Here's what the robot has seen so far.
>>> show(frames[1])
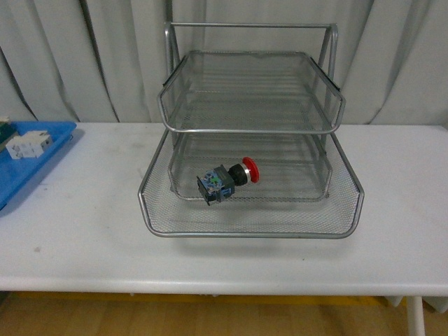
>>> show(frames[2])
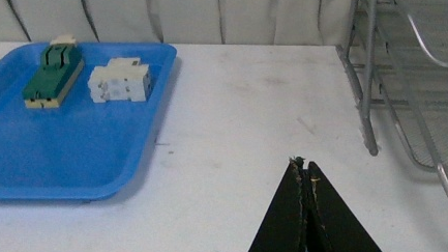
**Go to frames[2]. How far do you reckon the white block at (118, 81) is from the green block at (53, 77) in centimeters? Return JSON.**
{"value_cm": 10.1}

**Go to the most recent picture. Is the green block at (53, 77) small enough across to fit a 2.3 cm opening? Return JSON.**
{"value": false}

